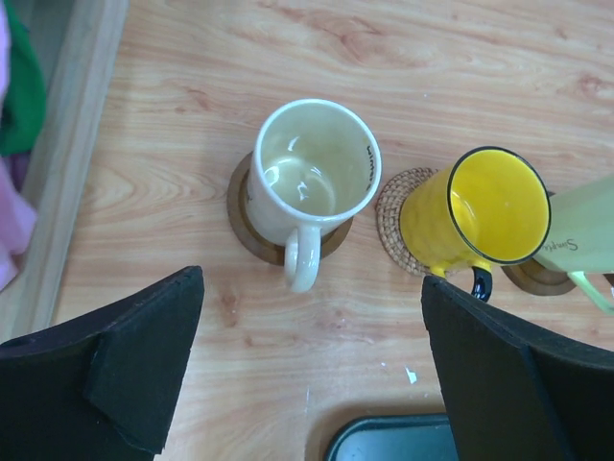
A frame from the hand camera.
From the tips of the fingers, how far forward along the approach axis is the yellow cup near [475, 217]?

6 in.

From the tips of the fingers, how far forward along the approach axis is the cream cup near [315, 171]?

6 in.

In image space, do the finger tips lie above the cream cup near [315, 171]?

No.

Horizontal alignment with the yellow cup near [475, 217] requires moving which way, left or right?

Right.

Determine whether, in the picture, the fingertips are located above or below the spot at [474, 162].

Below.

